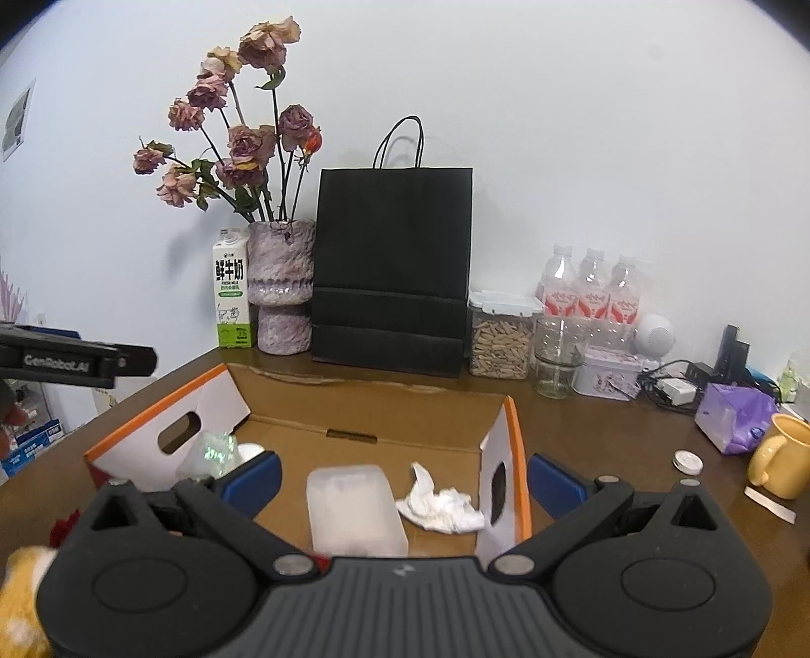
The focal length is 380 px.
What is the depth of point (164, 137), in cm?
67.6
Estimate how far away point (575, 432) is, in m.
0.447
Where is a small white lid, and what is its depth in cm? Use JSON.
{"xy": [493, 302], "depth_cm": 56.4}
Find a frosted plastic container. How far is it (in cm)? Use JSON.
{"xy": [355, 519], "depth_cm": 24.1}
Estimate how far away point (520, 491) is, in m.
0.232
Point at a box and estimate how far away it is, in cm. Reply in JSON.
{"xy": [234, 318], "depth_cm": 68.1}
